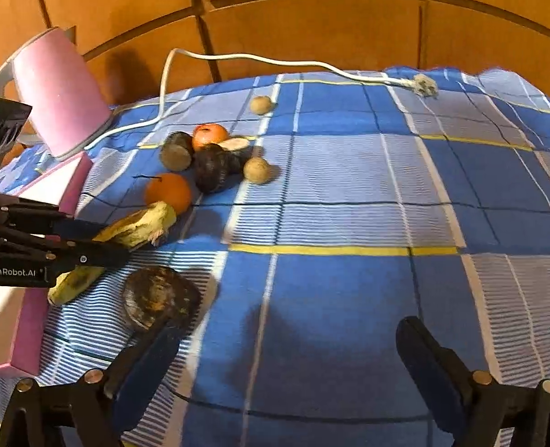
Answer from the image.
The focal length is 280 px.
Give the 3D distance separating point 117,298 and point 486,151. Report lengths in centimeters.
36.7 cm
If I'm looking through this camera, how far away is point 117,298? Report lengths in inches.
6.8 in
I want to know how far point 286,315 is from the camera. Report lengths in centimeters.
15.3 cm
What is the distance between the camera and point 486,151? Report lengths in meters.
0.228 m
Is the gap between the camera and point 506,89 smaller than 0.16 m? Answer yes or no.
no
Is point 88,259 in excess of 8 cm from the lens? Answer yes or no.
yes
